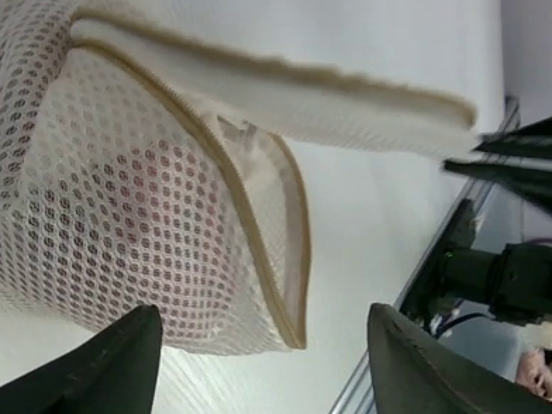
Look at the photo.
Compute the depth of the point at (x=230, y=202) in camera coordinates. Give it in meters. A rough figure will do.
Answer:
about 0.18 meters
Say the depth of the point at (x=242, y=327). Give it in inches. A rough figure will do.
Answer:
about 8 inches
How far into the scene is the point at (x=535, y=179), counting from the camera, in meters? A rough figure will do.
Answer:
about 0.20 meters
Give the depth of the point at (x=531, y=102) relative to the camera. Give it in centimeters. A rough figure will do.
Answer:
about 82 centimeters
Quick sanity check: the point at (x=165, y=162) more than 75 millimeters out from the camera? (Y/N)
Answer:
Y
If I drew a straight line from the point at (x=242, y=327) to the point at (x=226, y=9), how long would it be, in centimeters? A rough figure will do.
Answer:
about 20 centimeters
